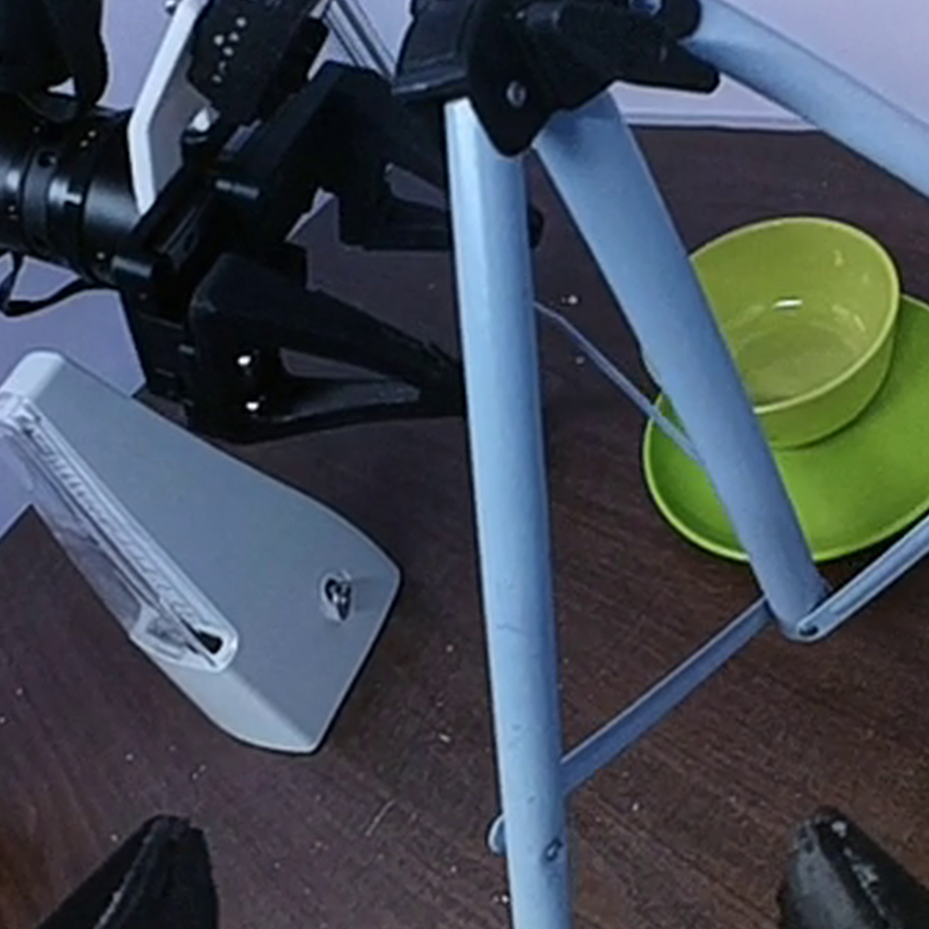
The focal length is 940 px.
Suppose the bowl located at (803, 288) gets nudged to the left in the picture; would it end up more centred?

yes

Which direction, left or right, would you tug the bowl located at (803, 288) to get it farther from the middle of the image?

right

